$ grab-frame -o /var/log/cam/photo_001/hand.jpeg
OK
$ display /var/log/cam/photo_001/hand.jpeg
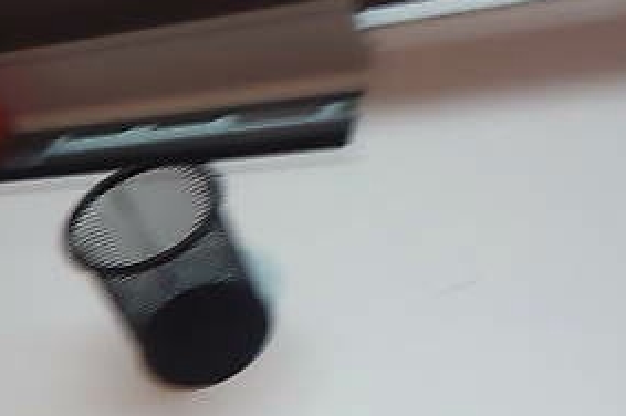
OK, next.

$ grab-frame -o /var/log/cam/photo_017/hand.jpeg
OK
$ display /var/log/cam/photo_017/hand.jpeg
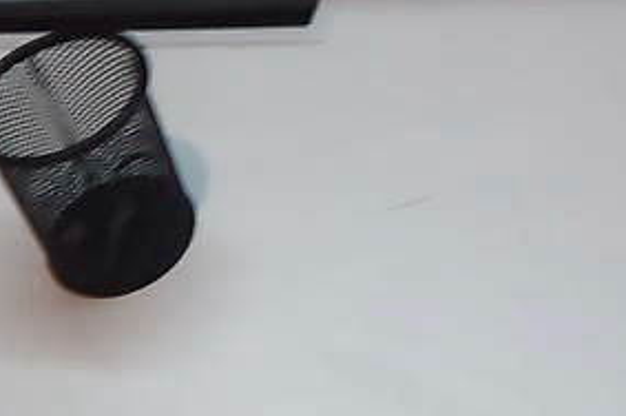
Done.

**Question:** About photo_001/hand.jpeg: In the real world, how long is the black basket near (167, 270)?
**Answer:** ~12.9 centimeters

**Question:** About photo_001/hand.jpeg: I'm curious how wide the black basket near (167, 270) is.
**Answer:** ~7.4 centimeters

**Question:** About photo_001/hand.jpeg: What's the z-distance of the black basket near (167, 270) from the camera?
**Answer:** ~50.8 centimeters

